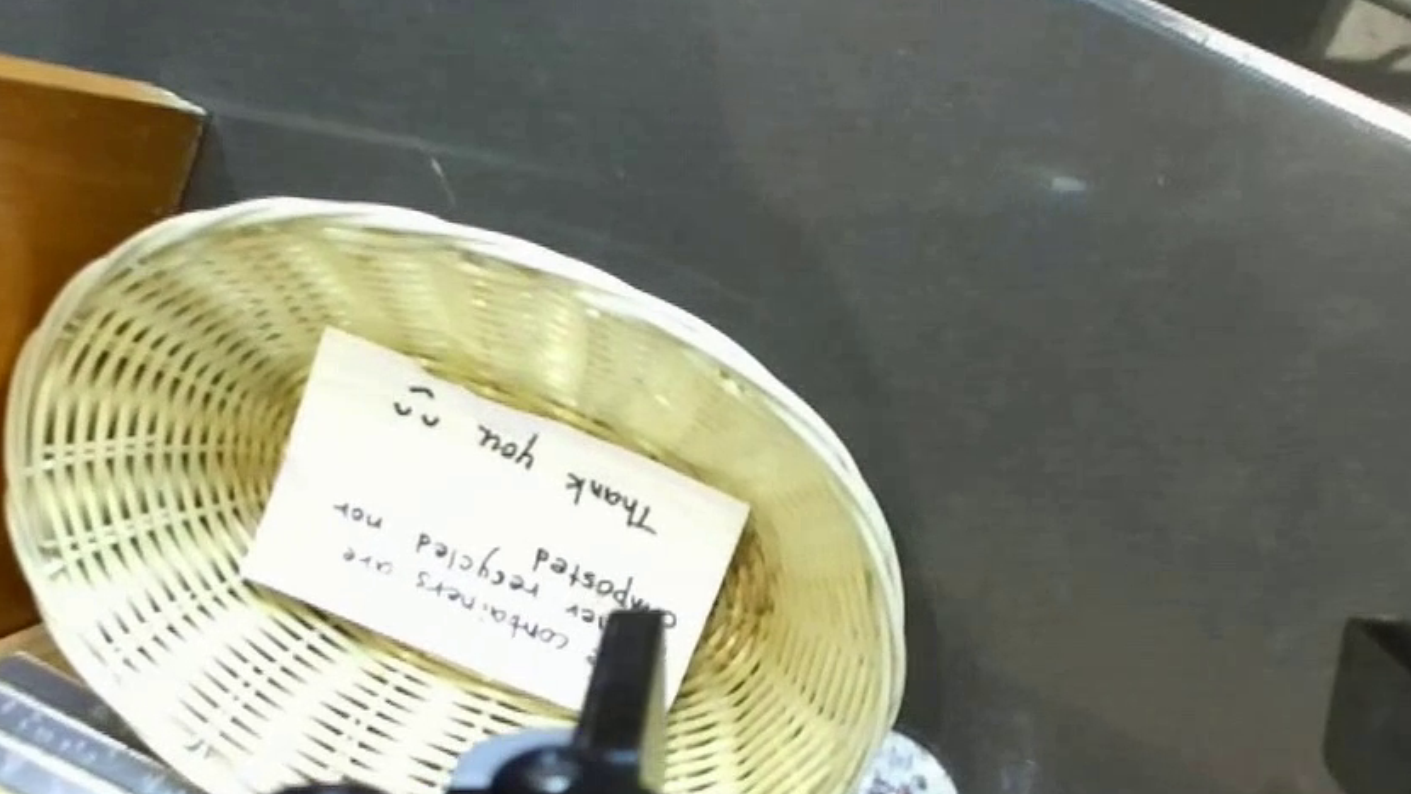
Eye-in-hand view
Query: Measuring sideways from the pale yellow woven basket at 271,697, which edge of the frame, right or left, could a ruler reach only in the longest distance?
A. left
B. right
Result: B.
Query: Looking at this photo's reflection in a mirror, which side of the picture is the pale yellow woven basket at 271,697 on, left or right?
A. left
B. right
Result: B.
